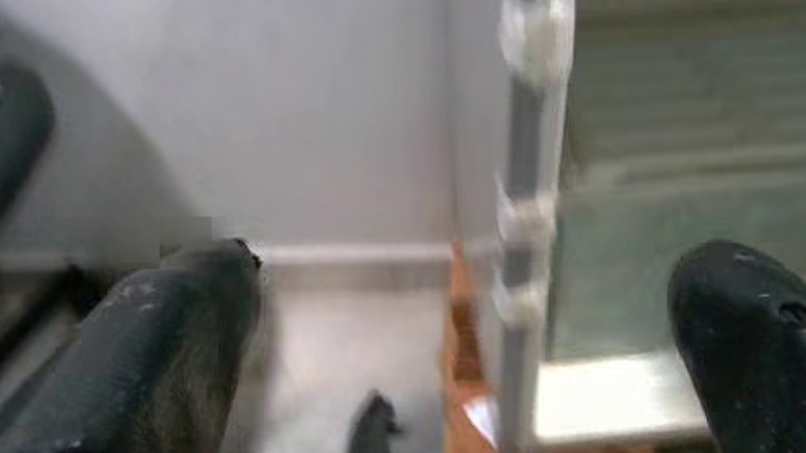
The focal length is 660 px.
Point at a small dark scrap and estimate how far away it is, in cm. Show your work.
Pixel: (373, 435)
Edges: (348, 431), (393, 439)
Apparent size = √((393 − 348)² + (439 − 431)²) = 46 px
Actual size ≈ 6.3 cm
Distance = focal length × actual size ÷ apparent size = 660 × 6.3 ÷ 46 = 90.4 cm
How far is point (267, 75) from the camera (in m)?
0.85
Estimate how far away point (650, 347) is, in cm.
65.4
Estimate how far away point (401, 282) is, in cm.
106.1
